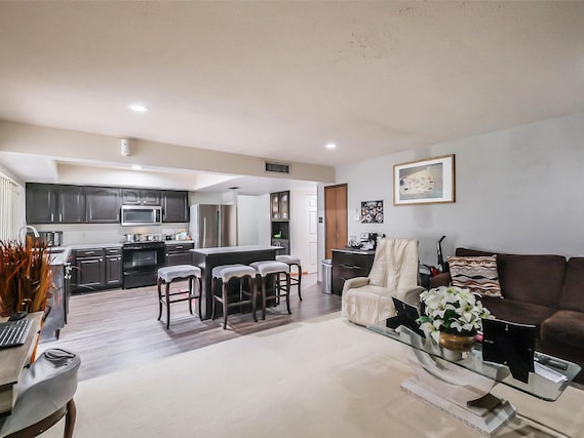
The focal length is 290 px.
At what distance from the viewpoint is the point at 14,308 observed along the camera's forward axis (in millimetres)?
2091

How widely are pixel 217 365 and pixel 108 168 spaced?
505 cm

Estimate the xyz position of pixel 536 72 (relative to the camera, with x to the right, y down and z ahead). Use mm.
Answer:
(1817, -1090, 2071)

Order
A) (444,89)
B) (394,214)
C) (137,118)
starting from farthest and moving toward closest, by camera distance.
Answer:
1. (394,214)
2. (137,118)
3. (444,89)

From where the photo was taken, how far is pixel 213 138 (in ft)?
12.5

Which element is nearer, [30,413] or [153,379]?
[30,413]

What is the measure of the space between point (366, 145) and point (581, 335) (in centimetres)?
303

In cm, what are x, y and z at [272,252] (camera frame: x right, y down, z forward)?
(-31, 55, 465)

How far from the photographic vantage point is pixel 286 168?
5180 millimetres

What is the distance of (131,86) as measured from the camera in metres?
2.31

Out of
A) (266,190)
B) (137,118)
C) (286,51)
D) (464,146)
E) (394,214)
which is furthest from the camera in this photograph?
(266,190)

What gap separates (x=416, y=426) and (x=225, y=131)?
335 cm

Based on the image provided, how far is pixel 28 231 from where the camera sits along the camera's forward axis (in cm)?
521

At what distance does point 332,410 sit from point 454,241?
2.93m

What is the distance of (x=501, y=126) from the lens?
131 inches

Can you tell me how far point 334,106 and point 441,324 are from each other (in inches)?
81.2

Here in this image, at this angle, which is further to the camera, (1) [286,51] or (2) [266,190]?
(2) [266,190]

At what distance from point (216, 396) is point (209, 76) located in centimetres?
247

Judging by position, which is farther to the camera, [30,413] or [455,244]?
[455,244]

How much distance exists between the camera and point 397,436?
70.8 inches

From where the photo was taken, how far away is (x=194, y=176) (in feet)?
22.4

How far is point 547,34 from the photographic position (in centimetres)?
164

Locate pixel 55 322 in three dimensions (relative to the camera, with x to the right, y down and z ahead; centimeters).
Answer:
(-281, 124, 349)
